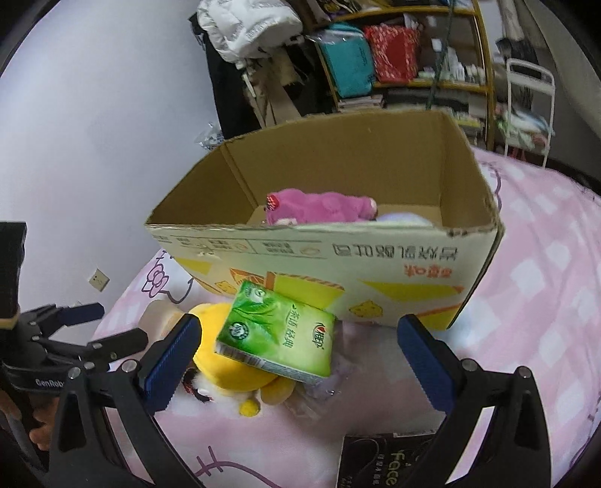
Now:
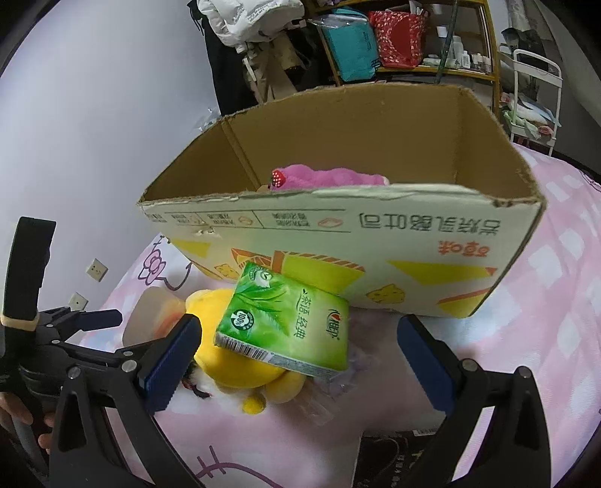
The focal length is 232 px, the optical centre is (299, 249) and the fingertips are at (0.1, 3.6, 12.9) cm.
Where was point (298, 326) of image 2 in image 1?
[287, 337]
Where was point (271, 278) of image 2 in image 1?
[264, 295]
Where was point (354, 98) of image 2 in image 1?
[344, 125]
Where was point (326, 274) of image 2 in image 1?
[312, 292]
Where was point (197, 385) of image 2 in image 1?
[197, 389]
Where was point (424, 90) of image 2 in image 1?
[408, 117]
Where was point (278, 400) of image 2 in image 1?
[271, 403]
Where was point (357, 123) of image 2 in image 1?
[346, 148]
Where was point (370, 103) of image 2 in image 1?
[358, 130]
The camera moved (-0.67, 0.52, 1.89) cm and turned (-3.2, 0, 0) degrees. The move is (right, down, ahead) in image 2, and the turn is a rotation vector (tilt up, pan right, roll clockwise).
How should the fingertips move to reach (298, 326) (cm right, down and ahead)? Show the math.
In image 1: (287, 337)
Lens distortion: small
Without the rotation = (287, 337) rotated by (3.2, 0, 0) degrees = (287, 322)
Parallax in x = 287 - 298 = -11 px
Pixels from centre = 287 - 299 = -12 px
Depth = (focal length · move right - pixels from centre · move ahead) / parallax = (232 · (-0.67) - (-12) · 1.89) / (-11) = (-155.44 - (-22.68)) / (-11) = -132.76 / (-11) = 12.1 cm
Right of the camera ≈ 0.0 cm
Down from the camera ≈ 4.2 cm
Offset = (right, down, depth) - fingertips = (0.0, 4.2, 12.1) - (0.1, 3.6, 12.9) = (-0.1, 0.6, -0.8) cm
Between the fingers? yes
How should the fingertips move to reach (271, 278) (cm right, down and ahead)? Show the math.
In image 1: (264, 295)
Lens distortion: small
Without the rotation = (264, 295) rotated by (3.2, 0, 0) degrees = (264, 282)
Parallax in x = 264 - 271 = -7 px, too small to triangulate
Depth by eye ≈ 13.7 cm
Right of the camera = (x - centre x) · depth / focal length = (271 - 299) · 13.7 / 232 = -1.7 cm
Down from the camera = (y - centre y) · depth / focal length = (278 - 249) · 13.7 / 232 = 1.7 cm
Offset = (right, down, depth) - fingertips = (-1.7, 1.7, 13.7) - (0.1, 3.6, 12.9) = (-1.8, -1.9, 0.8) cm
Between the fingers? maybe
